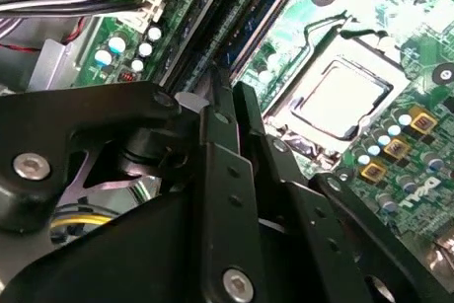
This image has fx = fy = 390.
Operator: How wide does the square metal processor socket measure (m)? Format: JSON
Robot: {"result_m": 0.056}
Operator: What's the camera depth reading for the square metal processor socket (m)? Format: JSON
Robot: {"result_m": 0.190}
